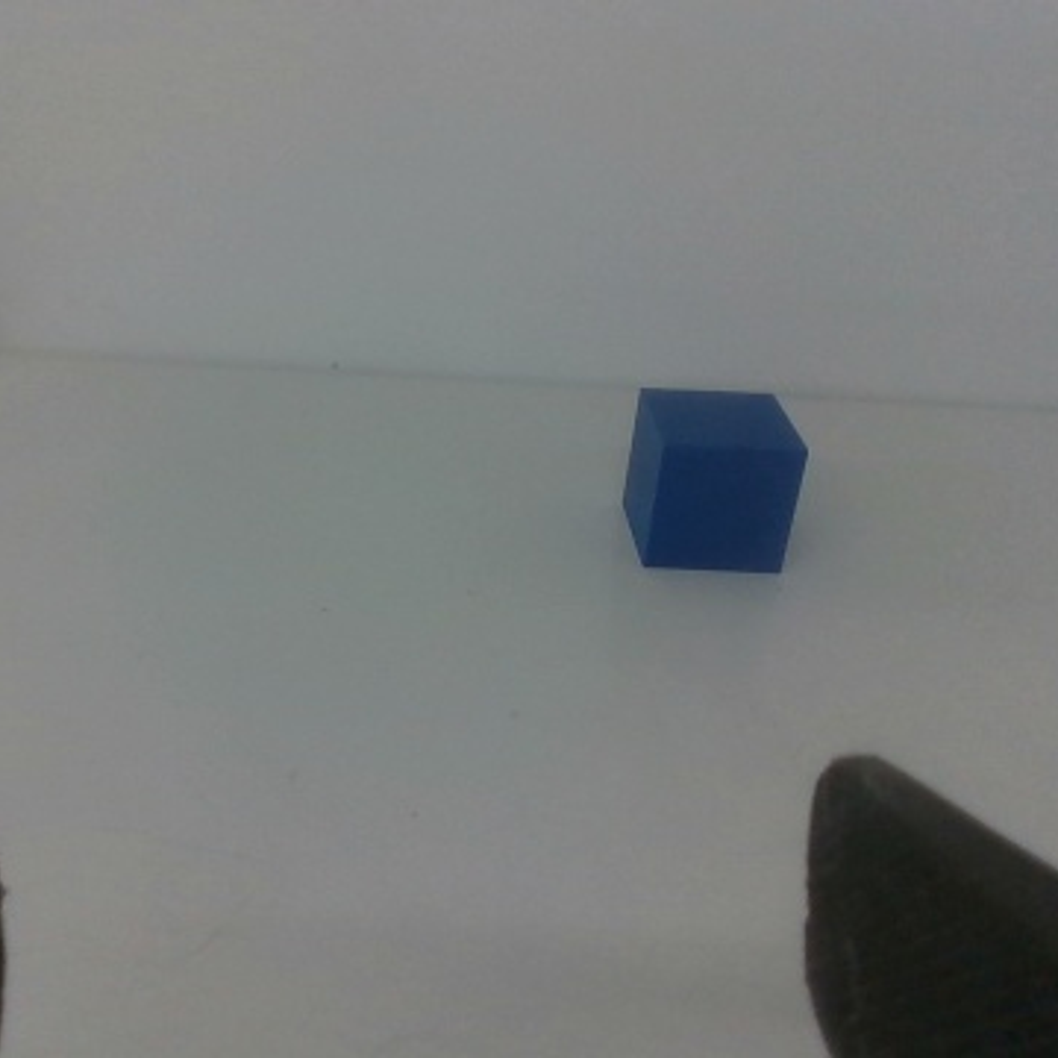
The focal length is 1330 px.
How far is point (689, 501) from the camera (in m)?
0.47
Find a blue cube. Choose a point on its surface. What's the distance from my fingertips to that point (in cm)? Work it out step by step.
Where the fingertips would meet: at (429, 855), depth ≈ 11.9 cm
Blue cube: at (715, 456), depth ≈ 46.2 cm
Ahead = object depth − fingertip depth = 46.2 − 11.9 = 34.3 cm
Right of the fingertips ≈ 11.0 cm
Down from the fingertips ≈ -5.6 cm
Total distance = √(ahead² + right² + down²) = √(34.3² + 11.0² + (-5.6)²) = 36.5 cm
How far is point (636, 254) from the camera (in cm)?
60.7
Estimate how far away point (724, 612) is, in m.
0.47
